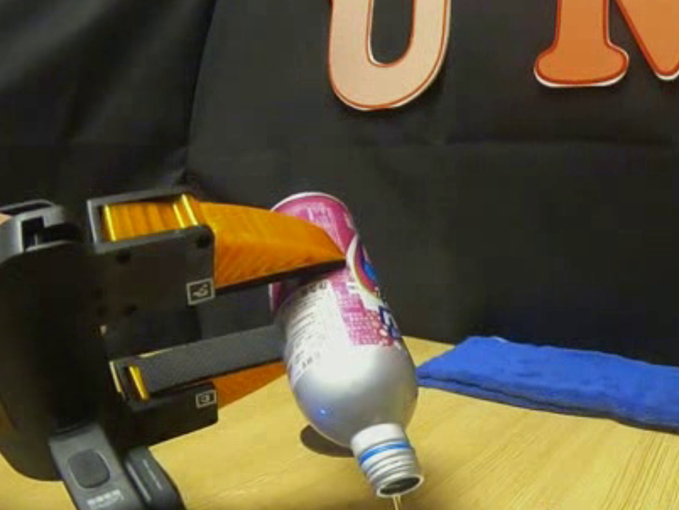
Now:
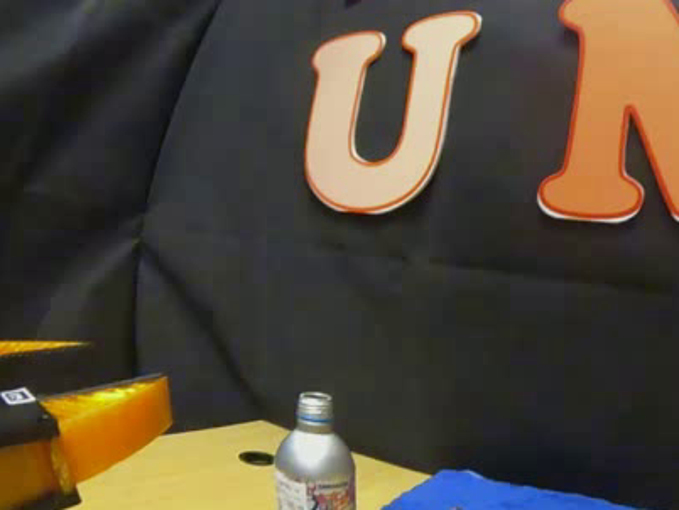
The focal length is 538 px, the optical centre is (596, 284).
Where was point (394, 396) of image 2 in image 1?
[423, 267]
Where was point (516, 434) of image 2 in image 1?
[533, 296]
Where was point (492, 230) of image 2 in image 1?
[498, 106]
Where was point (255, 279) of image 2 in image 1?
[292, 187]
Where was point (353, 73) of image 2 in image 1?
out of view
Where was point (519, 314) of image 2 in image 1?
[527, 182]
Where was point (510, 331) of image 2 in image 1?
[521, 199]
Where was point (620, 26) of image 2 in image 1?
out of view
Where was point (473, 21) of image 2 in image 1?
out of view
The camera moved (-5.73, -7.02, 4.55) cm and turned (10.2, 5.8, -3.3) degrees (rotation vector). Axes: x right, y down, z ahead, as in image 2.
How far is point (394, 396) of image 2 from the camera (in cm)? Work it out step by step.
In image 1: (423, 267)
Lens distortion: too large to triangulate
Depth ≈ 65.0 cm
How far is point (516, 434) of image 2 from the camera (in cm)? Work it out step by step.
In image 1: (533, 296)
Lens distortion: too large to triangulate
Depth ≈ 60.6 cm
